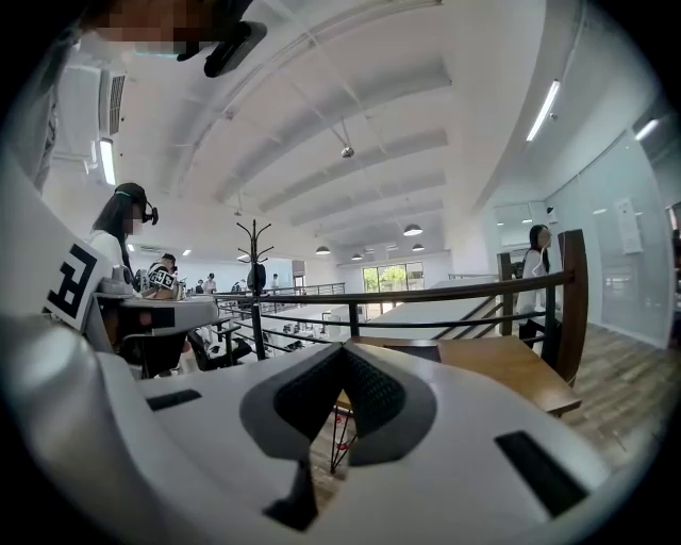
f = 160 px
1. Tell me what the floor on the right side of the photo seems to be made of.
Wood or wood-look planks
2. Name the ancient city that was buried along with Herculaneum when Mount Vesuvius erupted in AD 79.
The city of Pompeii was buried in that eruption.
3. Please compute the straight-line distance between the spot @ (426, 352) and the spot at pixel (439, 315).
It comes to 2.11 m.
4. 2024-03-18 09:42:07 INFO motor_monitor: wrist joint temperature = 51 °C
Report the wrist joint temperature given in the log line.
51 °C
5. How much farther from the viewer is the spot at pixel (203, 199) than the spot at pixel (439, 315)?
Around 1.59 m deeper.
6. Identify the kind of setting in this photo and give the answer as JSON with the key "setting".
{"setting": "indoor office or workspace"}
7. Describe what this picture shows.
A fisheye view from a gripper shows a bright, white-walled room with a railing, a coat stand, desks and several people, with the gripper's pale body and dark fingers in the foreground.
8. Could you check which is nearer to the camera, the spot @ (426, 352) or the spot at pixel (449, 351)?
Going with the spot @ (426, 352).
